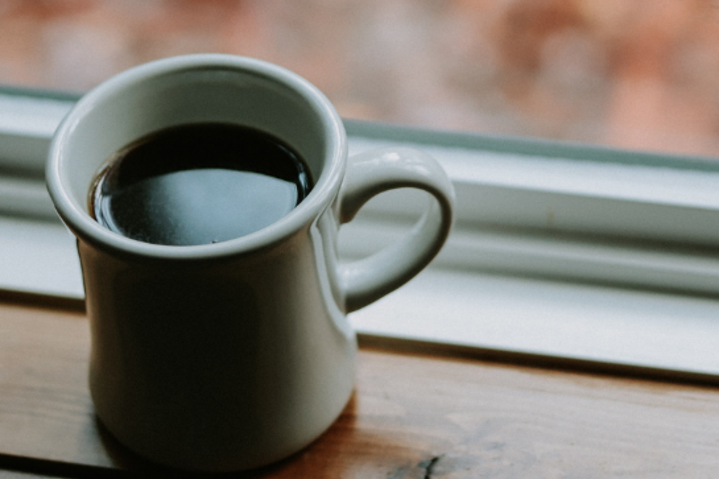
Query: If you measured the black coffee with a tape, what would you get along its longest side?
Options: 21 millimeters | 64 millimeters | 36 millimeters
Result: 64 millimeters
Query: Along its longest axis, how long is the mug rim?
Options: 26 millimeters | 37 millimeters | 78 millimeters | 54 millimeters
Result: 78 millimeters
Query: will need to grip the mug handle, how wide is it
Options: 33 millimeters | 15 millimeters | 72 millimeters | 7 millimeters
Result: 33 millimeters
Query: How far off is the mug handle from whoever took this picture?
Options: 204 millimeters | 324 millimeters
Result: 324 millimeters
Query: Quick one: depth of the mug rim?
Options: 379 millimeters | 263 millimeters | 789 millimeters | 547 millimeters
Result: 263 millimeters
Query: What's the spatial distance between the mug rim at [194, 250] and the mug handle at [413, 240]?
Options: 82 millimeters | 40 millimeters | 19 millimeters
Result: 82 millimeters
